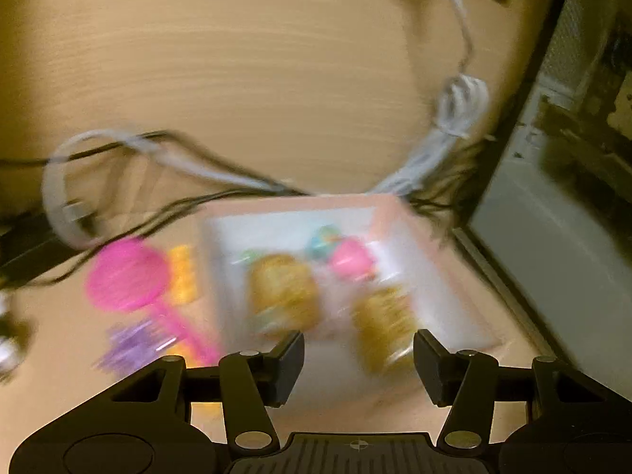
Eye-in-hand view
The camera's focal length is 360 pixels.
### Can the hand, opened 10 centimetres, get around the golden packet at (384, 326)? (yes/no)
yes

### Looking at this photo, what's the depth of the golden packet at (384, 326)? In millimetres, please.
272 millimetres

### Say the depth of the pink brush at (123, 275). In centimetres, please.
25.1 centimetres

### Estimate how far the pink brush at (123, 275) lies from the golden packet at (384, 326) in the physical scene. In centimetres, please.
22.1 centimetres

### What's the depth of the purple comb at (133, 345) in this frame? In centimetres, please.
23.5 centimetres

